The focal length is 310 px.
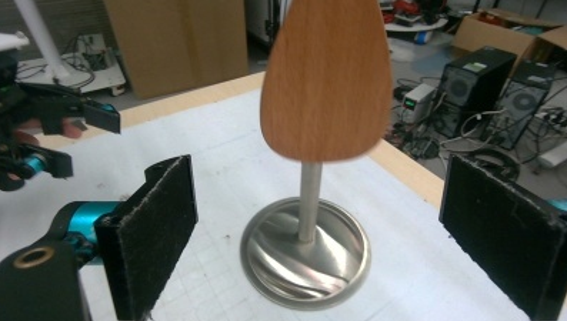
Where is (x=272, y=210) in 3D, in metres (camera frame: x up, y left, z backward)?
(-0.064, 0.014, -0.394)

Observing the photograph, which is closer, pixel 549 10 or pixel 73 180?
pixel 73 180

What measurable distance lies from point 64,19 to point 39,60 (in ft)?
1.098

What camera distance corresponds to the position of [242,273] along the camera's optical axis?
334 mm

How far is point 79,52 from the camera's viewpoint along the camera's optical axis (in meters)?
2.160

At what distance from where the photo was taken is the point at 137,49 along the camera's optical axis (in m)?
1.769

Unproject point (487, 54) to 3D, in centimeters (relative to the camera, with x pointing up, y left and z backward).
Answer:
(52.5, -101.4, -152.1)

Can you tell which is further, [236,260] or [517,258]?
[236,260]

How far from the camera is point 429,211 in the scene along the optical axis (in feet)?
1.299

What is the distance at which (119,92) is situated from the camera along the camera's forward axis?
192.8cm

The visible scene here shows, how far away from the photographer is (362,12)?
0.146 metres

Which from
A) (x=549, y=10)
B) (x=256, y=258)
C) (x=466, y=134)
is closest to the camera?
(x=256, y=258)

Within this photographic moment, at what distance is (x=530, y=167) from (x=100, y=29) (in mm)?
2761

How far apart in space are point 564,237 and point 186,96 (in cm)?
66.8

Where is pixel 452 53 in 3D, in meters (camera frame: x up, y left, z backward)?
(0.856, -1.348, -2.455)

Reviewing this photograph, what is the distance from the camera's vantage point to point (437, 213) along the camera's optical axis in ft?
1.296

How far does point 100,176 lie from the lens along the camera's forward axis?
45.0 cm

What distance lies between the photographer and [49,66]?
2030mm

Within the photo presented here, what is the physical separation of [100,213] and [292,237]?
0.304m

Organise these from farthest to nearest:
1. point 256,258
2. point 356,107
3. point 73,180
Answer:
point 73,180 > point 256,258 > point 356,107

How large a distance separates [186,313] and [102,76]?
208.1 centimetres

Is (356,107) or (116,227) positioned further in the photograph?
(356,107)

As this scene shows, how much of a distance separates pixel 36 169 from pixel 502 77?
181.9 centimetres
